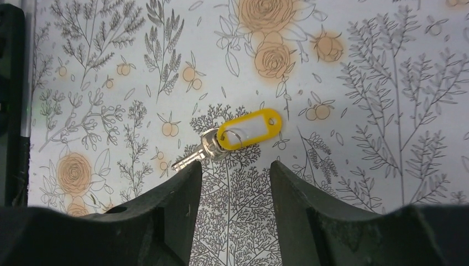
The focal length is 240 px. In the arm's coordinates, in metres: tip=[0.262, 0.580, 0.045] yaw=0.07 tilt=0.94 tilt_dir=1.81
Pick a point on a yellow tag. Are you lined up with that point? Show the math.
Yellow tag: pixel (256, 127)
Going straight down, the gripper lands at: (245, 161)
Error right in the picture ≈ 0.010 m
Error up in the picture ≈ 0.025 m
Picture right, in the arm's axes = (cos(yaw), sin(yaw)) = (cos(0.07), sin(0.07)) = (0.998, 0.070)
Picture up, in the arm's axes = (-sin(yaw), cos(yaw)) = (-0.070, 0.998)
Move = error right × picture right + error up × picture up = 0.010 × (0.998, 0.070) + 0.025 × (-0.070, 0.998) = (0.008, 0.026) m
Target = tip + move = (0.262, 0.580) + (0.008, 0.026) = (0.270, 0.606) m
Distance to move = √(0.008² + 0.026²) = 0.027 m
Lined up (within 0.02 m)? 0.027 ≥ 0.02, so no
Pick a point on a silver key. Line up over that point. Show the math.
Silver key: pixel (209, 151)
Going straight down, the gripper lands at: (245, 161)
Error right in the picture ≈ -0.029 m
Error up in the picture ≈ 0.008 m
Picture right, in the arm's axes = (cos(yaw), sin(yaw)) = (cos(0.07), sin(0.07)) = (0.998, 0.070)
Picture up, in the arm's axes = (-sin(yaw), cos(yaw)) = (-0.070, 0.998)
Move = error right × picture right + error up × picture up = -0.029 × (0.998, 0.070) + 0.008 × (-0.070, 0.998) = (-0.030, 0.006) m
Target = tip + move = (0.262, 0.580) + (-0.030, 0.006) = (0.232, 0.586) m
Distance to move = √((-0.030)² + 0.006²) = 0.031 m
Already lined up (within 0.02 m)? 0.031 ≥ 0.02, so no
